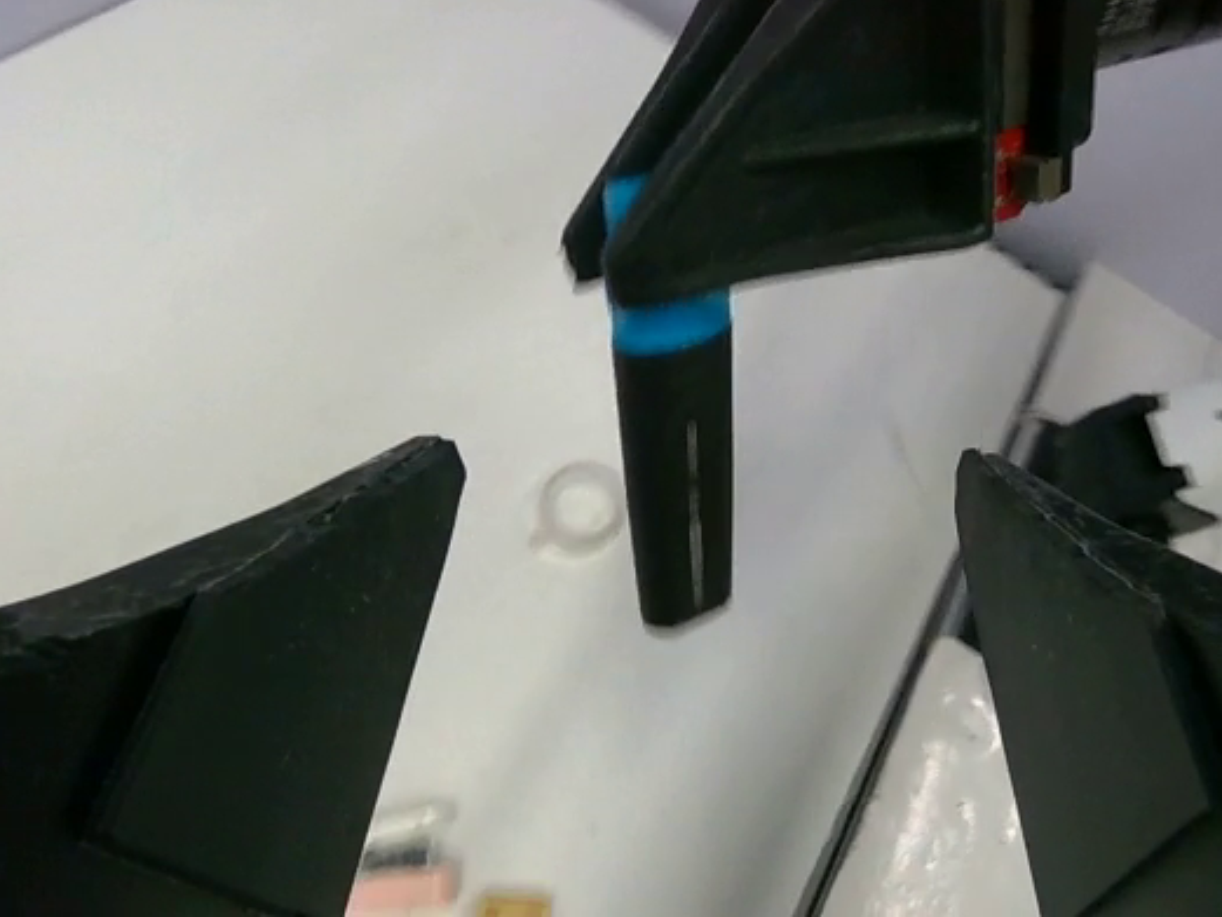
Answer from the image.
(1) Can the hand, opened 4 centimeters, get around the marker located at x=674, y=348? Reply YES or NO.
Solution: YES
